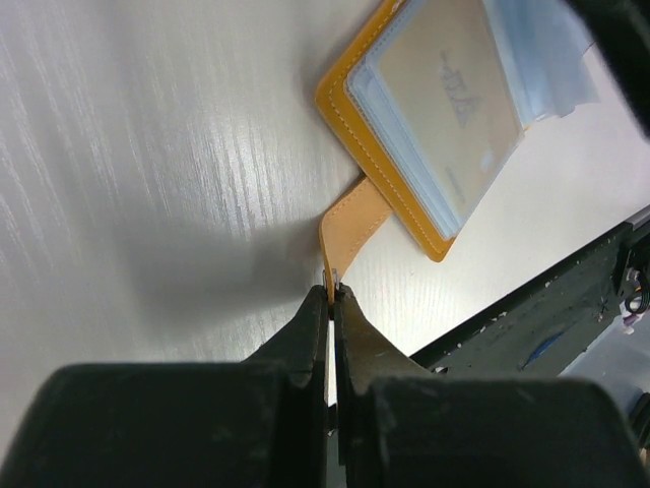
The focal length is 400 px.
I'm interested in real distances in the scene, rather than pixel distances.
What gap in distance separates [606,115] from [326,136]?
0.742 feet

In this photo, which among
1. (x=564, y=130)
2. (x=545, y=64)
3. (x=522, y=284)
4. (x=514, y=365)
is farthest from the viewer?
(x=514, y=365)

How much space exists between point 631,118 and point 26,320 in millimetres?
363

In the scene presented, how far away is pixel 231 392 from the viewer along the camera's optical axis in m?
0.033

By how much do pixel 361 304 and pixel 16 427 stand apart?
12.0cm

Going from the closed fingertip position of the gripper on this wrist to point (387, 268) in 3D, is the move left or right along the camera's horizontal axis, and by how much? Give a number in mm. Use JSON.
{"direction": "right", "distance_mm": 24}

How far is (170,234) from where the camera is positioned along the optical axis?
0.112 m

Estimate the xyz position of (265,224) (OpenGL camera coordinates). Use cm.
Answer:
(-2.1, 0.7, -13.0)

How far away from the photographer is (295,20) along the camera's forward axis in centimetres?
11.3

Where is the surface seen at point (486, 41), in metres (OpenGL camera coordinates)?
(0.062, 0.080, -0.156)

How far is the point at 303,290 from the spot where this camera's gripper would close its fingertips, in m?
0.011

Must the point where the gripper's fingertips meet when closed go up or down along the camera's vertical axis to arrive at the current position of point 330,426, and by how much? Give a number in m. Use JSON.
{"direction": "down", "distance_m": 0.027}

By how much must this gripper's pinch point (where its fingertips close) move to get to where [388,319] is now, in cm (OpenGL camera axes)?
(2.7, -1.6, -3.8)

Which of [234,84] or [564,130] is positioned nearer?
[234,84]

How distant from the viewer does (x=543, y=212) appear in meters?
0.249

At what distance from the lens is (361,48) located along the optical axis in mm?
126

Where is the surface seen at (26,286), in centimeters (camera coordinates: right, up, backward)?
(-7.4, -1.0, -9.5)

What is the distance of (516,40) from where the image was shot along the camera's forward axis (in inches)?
6.54

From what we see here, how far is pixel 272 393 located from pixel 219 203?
0.299ft

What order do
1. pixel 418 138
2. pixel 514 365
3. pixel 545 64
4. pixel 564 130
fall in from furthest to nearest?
pixel 514 365
pixel 564 130
pixel 545 64
pixel 418 138

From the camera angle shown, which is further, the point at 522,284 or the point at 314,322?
the point at 522,284

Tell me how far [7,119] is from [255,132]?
58 millimetres

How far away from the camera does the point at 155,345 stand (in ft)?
0.396

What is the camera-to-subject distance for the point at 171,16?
9.4cm

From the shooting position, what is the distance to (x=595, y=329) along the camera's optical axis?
0.390 meters

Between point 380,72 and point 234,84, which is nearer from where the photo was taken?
point 234,84

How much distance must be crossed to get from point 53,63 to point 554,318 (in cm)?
34.4
